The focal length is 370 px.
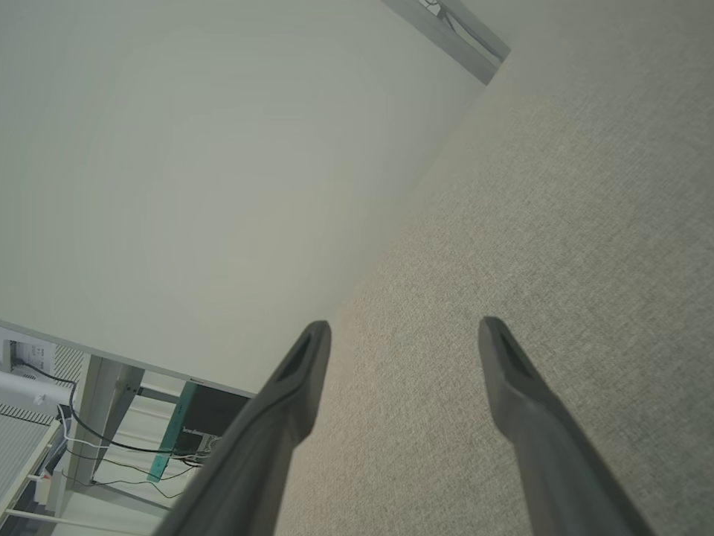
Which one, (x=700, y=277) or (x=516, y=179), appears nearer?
(x=700, y=277)

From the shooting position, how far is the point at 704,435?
0.349 feet

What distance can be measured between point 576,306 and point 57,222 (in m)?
0.866

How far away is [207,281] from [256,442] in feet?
2.572

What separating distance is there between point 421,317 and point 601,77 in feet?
0.665

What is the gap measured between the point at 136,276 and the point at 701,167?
879 mm

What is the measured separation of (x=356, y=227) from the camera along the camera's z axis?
2.449 ft

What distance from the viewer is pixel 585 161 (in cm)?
19.7

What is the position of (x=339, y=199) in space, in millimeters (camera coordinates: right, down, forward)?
(-32, -131, 716)

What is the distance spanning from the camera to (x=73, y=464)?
1084mm

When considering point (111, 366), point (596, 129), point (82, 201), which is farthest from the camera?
point (111, 366)

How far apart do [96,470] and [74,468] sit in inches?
4.11

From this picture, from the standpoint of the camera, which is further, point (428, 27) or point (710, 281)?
point (428, 27)

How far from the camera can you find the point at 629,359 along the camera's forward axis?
0.136m

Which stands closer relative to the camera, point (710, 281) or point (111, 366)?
point (710, 281)

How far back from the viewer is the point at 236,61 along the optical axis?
59.3cm

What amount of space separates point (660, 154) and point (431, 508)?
0.218 m

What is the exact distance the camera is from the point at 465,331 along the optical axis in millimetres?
227

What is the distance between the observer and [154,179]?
0.687 m

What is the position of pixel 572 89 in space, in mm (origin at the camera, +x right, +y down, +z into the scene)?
(148, -123, 235)

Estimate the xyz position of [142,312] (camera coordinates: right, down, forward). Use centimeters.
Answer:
(-45.5, 9.5, 83.3)

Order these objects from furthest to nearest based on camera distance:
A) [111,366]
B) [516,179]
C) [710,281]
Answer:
[111,366], [516,179], [710,281]

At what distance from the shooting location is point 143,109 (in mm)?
625
